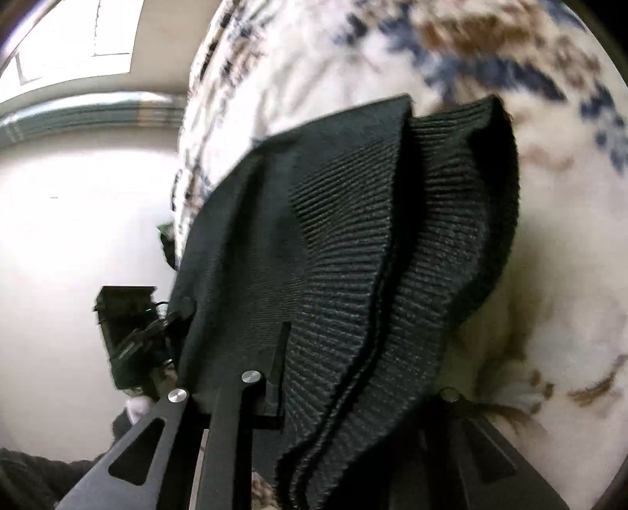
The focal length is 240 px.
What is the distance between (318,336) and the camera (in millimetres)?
79

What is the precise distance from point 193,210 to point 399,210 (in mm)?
610

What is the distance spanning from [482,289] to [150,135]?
2.514 metres

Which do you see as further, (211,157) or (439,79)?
(211,157)

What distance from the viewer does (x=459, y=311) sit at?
2.42 inches

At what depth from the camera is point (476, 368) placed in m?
0.099

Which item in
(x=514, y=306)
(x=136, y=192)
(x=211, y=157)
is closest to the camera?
(x=514, y=306)

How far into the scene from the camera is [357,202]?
88 mm

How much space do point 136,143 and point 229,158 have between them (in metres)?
2.094

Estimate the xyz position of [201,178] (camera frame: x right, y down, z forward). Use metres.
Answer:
(-0.264, -0.183, 0.510)

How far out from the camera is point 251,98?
300 millimetres

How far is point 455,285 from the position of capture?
0.201ft

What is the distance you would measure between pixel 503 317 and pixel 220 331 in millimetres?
201

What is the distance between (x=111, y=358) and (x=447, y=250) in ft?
1.023

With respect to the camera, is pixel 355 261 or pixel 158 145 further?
pixel 158 145

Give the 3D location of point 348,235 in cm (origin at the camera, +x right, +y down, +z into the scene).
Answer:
(1.2, -0.7, 8.7)

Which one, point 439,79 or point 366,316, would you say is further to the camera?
point 439,79

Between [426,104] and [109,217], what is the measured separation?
2272 millimetres

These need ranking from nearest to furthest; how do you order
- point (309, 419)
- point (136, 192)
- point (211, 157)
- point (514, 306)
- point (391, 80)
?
point (309, 419)
point (514, 306)
point (391, 80)
point (211, 157)
point (136, 192)

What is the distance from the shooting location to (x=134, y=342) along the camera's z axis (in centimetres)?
19.5

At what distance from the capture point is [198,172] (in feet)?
1.755

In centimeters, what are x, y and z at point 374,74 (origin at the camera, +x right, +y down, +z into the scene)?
(4.3, -13.0, 13.5)

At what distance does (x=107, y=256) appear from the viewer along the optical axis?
4.900ft
